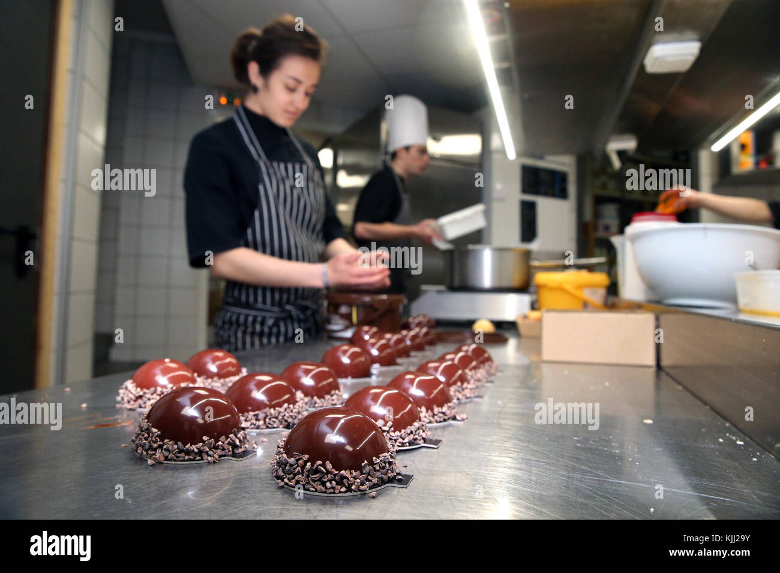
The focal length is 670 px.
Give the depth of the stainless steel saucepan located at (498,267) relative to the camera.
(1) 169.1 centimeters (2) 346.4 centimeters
1

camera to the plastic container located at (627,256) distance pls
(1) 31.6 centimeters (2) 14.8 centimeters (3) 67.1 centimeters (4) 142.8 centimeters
4

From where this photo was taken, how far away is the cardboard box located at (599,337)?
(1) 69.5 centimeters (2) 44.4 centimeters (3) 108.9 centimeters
3

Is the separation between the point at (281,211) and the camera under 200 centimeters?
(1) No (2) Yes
2

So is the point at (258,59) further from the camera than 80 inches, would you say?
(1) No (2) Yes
1

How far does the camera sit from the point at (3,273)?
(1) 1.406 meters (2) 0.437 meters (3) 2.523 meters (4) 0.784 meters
1

